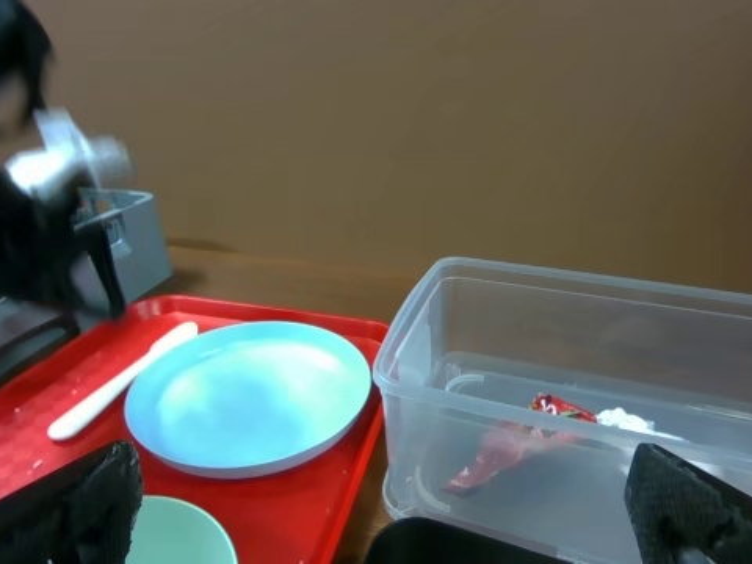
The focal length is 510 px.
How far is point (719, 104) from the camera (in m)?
0.479
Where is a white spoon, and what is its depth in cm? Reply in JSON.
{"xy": [77, 417], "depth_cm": 37.3}
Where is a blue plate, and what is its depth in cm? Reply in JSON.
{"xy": [248, 400], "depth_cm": 39.8}
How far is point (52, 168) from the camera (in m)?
0.321
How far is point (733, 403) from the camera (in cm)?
38.0
